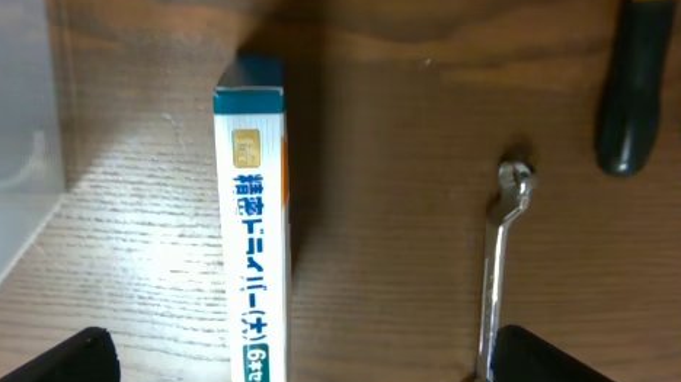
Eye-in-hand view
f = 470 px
[INFO] pixel (510,44) camera depth: 21.3 centimeters
[INFO] pixel (256,289) vs pixel (674,286) farther: Pixel (674,286)
[INFO] nearer item, pixel (495,320) vs pixel (658,112): Pixel (658,112)
[INFO] pixel (510,44) ↔ pixel (390,103) distance: 5.7 centimeters
[INFO] d(pixel (495,320), pixel (457,74)): 13.8 centimeters
[INFO] depth reading for pixel (457,74): 21.5 centimeters
[INFO] estimated depth of pixel (390,103): 21.6 centimeters
